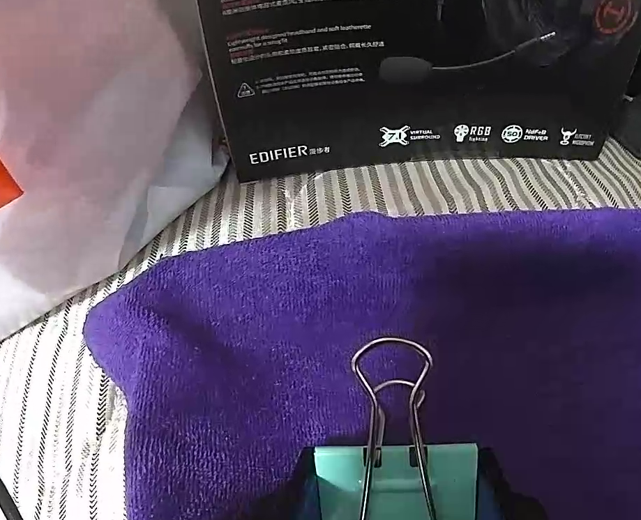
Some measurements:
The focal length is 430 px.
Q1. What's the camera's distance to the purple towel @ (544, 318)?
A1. 141 millimetres

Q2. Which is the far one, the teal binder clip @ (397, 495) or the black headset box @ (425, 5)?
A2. the black headset box

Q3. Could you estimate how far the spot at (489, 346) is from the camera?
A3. 137 millimetres

